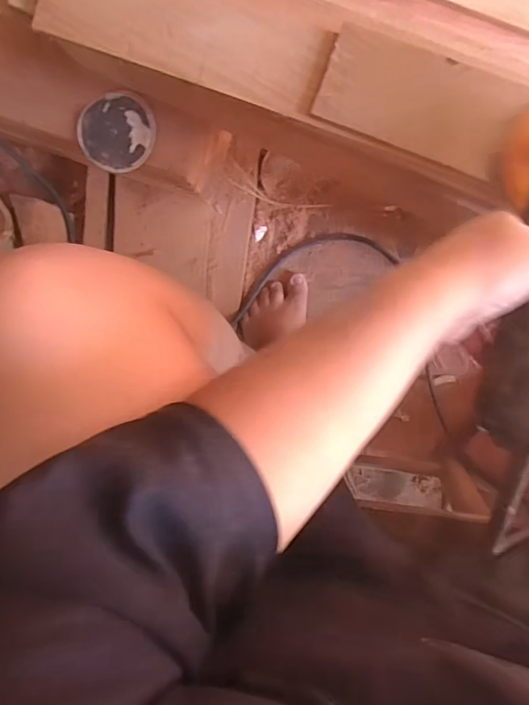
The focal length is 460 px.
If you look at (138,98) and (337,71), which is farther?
(138,98)

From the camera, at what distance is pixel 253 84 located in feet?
1.384

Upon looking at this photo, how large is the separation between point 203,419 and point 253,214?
57.9cm

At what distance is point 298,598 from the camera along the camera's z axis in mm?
289

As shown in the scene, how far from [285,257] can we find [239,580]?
1.968ft

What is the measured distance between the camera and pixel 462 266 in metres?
0.277

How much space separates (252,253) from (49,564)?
2.070ft

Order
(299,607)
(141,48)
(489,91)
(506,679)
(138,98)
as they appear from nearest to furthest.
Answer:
(506,679) < (299,607) < (489,91) < (141,48) < (138,98)

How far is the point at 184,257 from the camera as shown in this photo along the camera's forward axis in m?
0.743

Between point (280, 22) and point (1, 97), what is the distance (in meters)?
0.410

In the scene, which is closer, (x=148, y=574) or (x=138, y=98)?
(x=148, y=574)

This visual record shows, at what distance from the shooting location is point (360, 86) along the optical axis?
0.406 meters

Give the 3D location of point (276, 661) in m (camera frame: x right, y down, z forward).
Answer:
(0.006, 0.161, 0.241)

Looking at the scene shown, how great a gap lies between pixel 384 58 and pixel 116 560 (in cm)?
43.0

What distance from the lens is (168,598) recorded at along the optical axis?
8.15 inches

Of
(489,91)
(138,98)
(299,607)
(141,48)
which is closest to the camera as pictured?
(299,607)

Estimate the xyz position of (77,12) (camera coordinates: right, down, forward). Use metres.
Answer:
(-0.177, -0.321, 0.437)

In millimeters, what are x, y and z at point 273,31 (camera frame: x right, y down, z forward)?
(8, -285, 412)

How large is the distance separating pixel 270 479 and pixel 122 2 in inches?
17.99

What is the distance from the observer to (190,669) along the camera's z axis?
20.7cm

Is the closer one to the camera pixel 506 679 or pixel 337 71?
pixel 506 679

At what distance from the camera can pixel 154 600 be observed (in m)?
0.202

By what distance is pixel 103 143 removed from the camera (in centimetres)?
58.3
